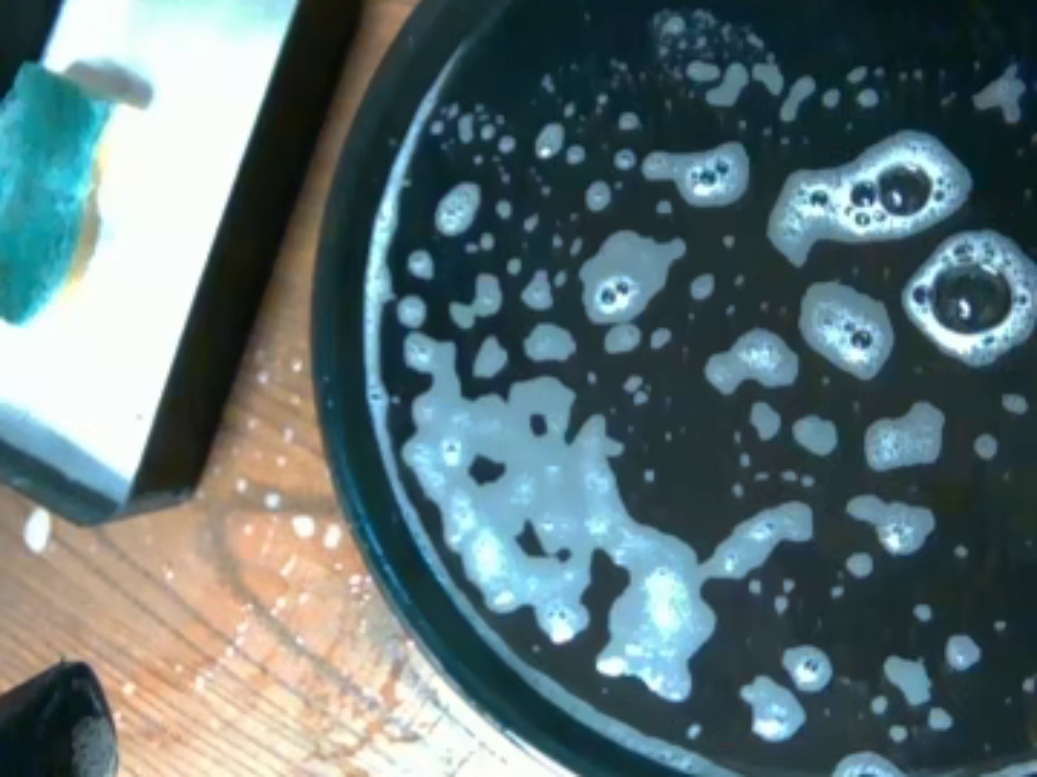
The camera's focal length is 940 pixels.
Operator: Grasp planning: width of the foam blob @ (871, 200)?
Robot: 28mm
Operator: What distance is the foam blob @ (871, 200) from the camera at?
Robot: 309mm
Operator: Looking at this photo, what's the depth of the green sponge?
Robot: 424mm
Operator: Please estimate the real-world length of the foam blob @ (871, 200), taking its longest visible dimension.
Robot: 63mm
